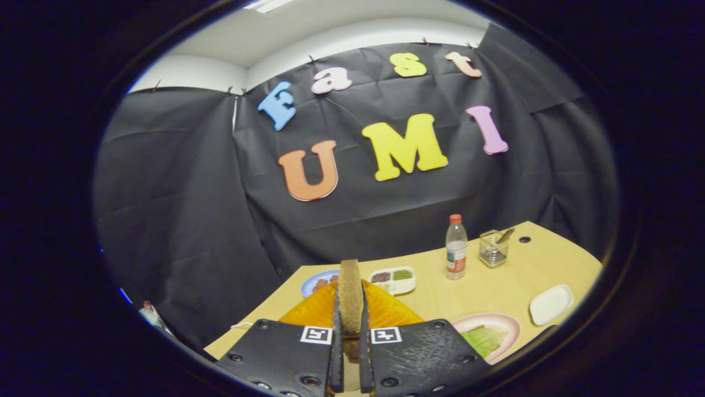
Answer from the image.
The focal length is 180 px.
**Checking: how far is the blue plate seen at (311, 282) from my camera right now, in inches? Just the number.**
24

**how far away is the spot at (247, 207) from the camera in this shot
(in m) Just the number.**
0.83

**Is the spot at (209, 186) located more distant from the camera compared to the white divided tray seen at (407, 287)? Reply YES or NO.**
YES.

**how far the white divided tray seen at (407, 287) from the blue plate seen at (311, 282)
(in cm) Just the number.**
37

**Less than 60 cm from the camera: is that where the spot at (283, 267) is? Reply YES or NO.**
NO.

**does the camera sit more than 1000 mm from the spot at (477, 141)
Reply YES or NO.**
NO.

